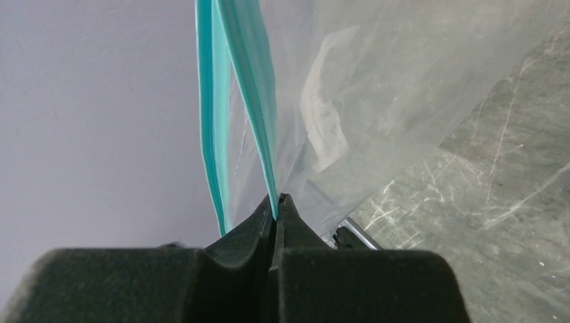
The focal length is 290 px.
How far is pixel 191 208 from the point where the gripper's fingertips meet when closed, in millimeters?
444

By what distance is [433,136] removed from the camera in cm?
29.9

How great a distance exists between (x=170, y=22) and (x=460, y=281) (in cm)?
47.5

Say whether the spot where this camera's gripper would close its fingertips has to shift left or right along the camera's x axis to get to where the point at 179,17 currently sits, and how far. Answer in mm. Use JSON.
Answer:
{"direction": "left", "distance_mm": 146}

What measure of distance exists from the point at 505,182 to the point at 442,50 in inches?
5.10

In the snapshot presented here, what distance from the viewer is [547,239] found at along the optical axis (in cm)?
23.1

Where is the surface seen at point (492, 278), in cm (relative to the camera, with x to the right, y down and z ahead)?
(19.3, 11.3, 27.5)

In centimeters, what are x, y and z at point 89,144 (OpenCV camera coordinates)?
(-28.8, -2.3, 41.4)

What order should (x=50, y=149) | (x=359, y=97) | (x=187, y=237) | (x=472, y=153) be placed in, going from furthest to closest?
(x=187, y=237) → (x=50, y=149) → (x=359, y=97) → (x=472, y=153)

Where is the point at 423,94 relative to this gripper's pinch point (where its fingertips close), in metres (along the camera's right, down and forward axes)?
(0.136, -0.083, 0.136)

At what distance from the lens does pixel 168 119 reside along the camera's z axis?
0.453m

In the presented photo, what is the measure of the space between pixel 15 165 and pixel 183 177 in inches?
8.72

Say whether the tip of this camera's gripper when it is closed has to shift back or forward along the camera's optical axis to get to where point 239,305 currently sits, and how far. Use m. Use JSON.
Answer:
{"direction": "back", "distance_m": 0.095}

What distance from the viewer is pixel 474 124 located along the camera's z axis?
0.867 feet

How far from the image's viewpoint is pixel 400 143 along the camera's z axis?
32.1 centimetres

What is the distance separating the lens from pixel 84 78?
376mm

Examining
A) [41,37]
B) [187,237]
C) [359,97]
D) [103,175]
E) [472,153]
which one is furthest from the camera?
[187,237]

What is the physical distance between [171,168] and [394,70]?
1.248 ft

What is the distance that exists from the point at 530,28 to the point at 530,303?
227 millimetres

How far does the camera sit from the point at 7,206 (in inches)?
15.85

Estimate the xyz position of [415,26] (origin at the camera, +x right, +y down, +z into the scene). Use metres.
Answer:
(0.120, -0.127, 0.277)

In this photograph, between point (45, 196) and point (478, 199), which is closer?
point (478, 199)

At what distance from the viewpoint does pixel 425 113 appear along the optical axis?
29.1 centimetres

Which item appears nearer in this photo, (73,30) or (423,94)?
(423,94)

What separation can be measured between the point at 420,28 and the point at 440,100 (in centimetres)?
7.1

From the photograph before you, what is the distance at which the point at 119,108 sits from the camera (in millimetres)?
413
